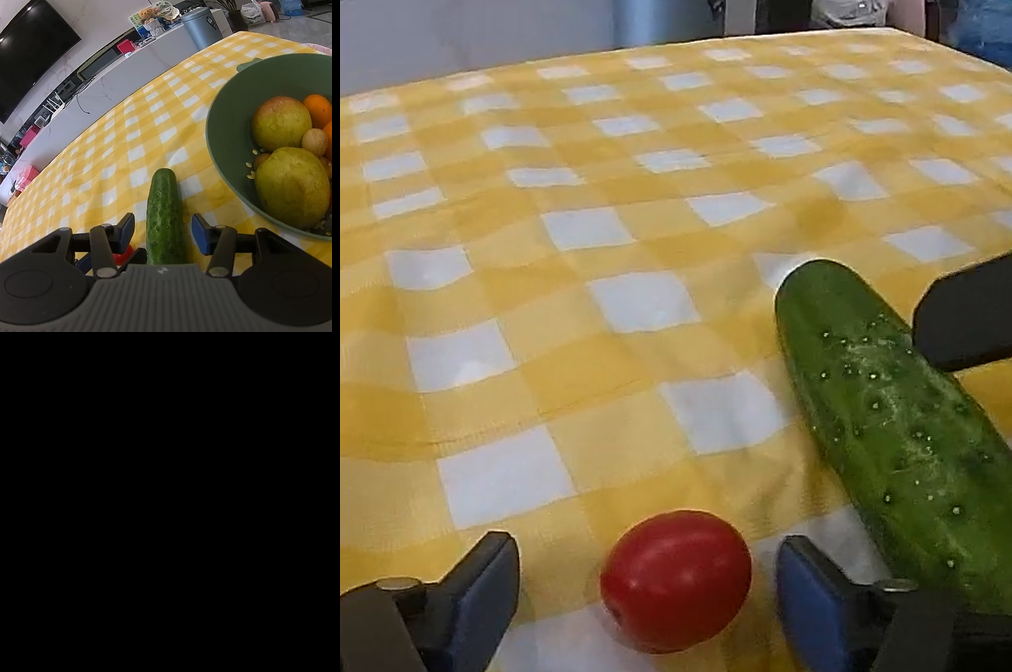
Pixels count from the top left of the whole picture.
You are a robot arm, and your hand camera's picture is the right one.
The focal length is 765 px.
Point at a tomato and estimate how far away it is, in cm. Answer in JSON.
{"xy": [676, 580], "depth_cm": 14.5}
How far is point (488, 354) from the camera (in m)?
0.23
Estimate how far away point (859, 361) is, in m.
0.18
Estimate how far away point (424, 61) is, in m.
1.48
